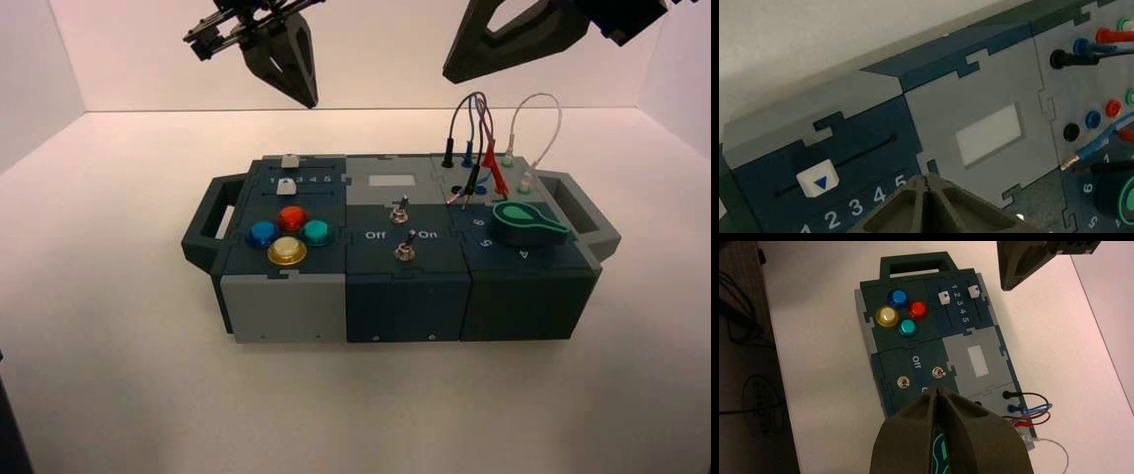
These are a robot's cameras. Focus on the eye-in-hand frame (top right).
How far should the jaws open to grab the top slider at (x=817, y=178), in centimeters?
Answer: 2.0 centimeters.
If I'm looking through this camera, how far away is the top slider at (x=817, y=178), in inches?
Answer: 7.8 inches.
